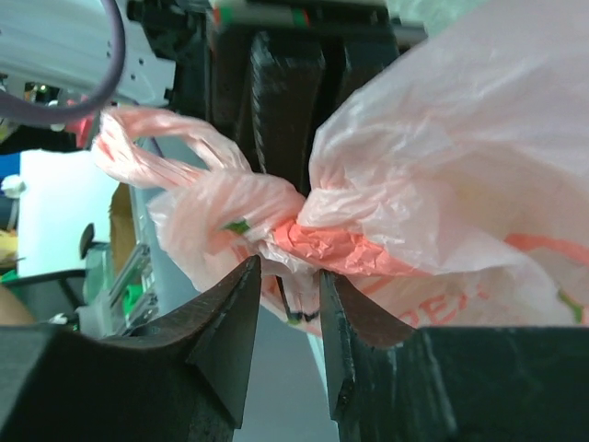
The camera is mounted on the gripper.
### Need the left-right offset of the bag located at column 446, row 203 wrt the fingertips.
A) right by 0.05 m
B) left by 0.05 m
A

